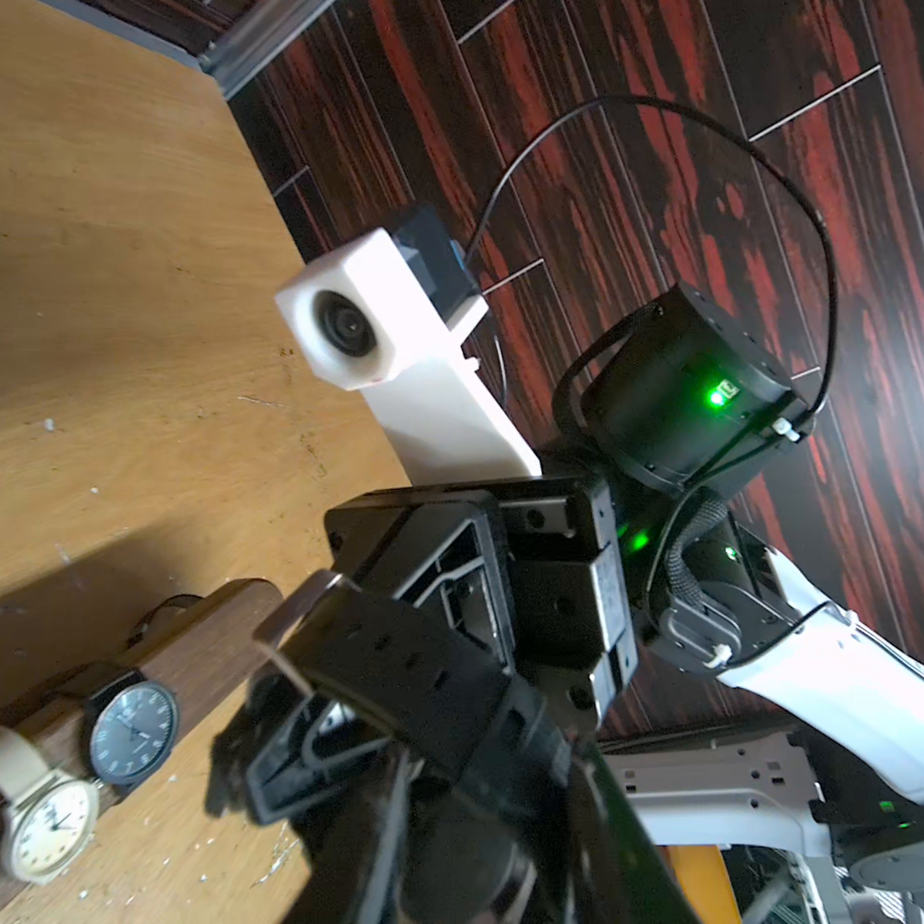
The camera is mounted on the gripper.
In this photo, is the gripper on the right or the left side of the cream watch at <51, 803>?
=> right
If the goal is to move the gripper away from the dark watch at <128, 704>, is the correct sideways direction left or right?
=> right
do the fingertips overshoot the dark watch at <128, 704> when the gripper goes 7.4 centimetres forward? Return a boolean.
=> false
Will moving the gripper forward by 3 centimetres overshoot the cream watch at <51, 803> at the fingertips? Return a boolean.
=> false
